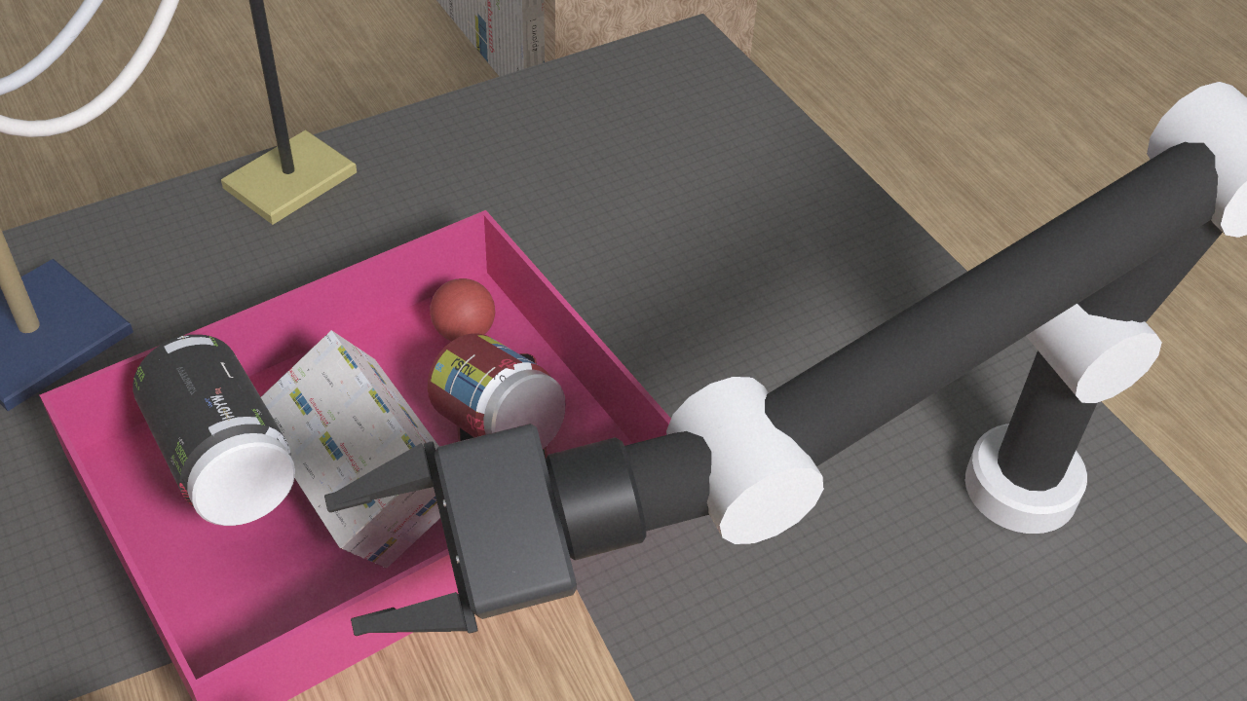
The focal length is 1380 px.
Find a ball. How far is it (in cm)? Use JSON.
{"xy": [462, 309], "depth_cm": 117.6}
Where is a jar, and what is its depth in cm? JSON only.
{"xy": [494, 388], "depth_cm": 105.5}
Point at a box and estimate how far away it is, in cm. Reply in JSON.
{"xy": [349, 440], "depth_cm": 103.9}
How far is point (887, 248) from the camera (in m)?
1.322
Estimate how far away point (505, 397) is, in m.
1.044
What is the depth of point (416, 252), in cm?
120.4
